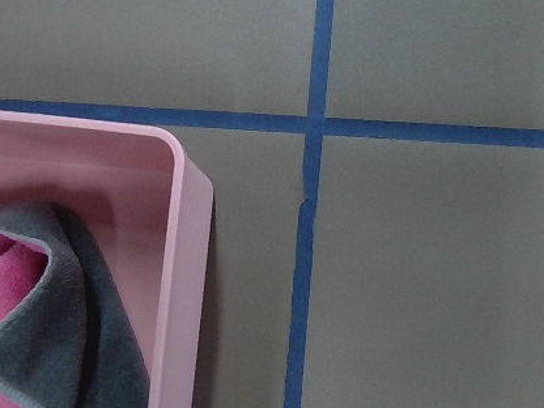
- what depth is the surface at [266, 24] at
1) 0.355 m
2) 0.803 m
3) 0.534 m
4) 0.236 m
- 1
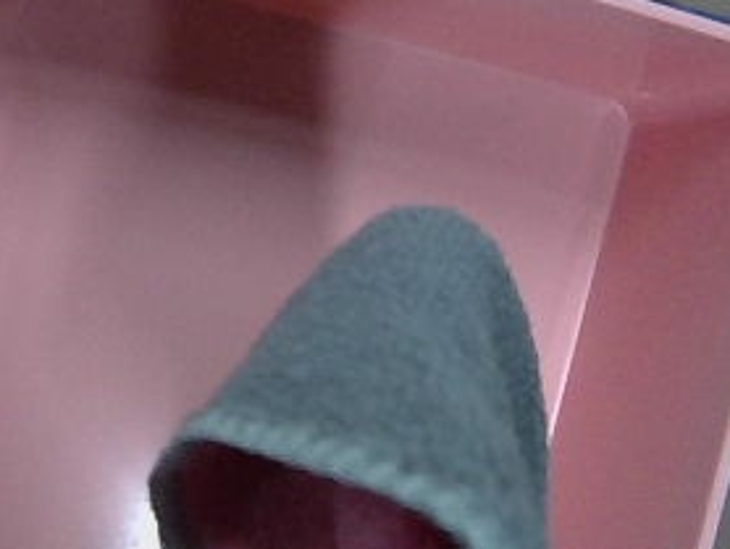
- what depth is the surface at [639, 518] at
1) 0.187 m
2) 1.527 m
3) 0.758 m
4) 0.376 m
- 4
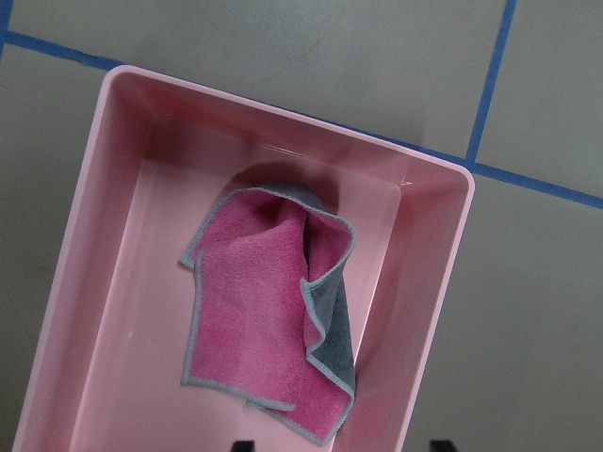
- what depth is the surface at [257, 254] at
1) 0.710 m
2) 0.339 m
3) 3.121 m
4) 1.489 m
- 2
